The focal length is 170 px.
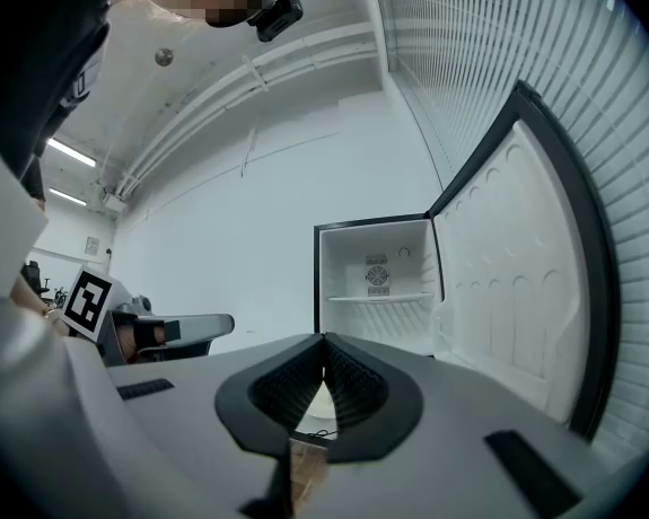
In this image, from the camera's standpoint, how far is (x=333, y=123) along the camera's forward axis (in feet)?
3.795

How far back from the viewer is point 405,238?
0.617 metres

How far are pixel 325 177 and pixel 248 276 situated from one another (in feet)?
2.785

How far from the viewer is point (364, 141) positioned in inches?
39.92

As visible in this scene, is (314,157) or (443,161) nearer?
(443,161)

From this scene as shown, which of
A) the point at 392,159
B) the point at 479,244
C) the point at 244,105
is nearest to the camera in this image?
the point at 479,244

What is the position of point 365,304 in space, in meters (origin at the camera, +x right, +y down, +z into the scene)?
(0.173, 0.191, 0.707)

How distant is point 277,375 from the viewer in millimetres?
67

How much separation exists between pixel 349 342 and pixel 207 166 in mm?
2442

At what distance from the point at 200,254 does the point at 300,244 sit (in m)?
1.038

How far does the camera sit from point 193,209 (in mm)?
1571

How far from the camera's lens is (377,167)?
0.939 meters

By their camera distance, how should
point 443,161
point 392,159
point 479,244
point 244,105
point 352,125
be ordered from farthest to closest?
point 244,105 > point 352,125 > point 392,159 > point 443,161 > point 479,244

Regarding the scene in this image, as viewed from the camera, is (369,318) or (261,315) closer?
(369,318)

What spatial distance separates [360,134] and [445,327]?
126.5cm

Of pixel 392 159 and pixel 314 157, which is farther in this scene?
pixel 314 157

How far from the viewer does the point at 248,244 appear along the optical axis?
1.169 m

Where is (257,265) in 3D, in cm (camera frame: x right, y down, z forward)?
(-44.7, 4.4, 110.4)

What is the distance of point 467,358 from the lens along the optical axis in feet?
0.920

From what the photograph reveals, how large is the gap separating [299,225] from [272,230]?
8.15 inches

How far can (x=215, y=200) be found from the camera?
1.448m

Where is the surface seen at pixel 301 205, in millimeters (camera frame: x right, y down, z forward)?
(-149, -352, 1080)

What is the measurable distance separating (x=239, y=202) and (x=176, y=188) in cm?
159.9
